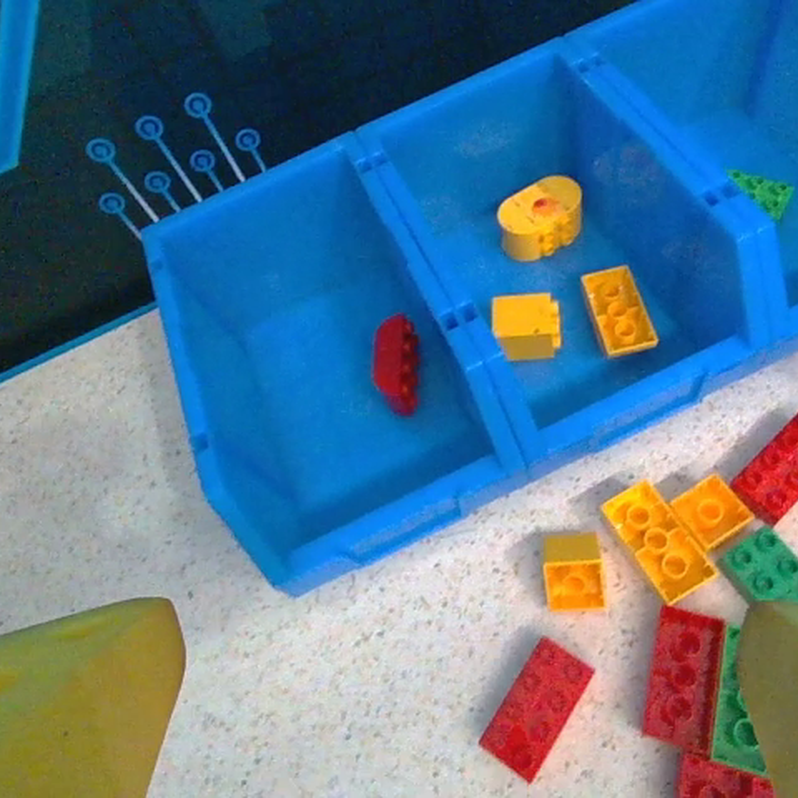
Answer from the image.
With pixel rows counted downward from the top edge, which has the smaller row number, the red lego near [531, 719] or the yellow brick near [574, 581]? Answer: the yellow brick
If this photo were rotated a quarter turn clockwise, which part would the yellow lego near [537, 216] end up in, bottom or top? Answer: bottom
